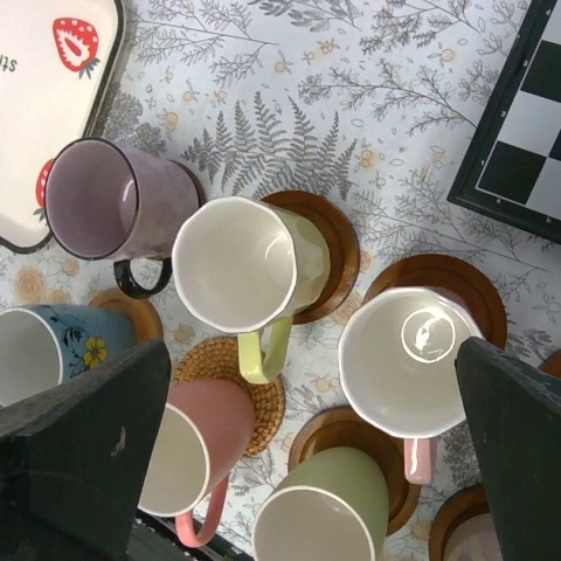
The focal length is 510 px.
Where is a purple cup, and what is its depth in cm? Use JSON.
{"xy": [102, 199], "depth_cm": 43.2}
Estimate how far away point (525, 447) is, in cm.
10.2
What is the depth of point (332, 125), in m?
0.407
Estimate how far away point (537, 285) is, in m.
0.367
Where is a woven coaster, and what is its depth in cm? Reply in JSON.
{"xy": [269, 411], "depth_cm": 43.0}
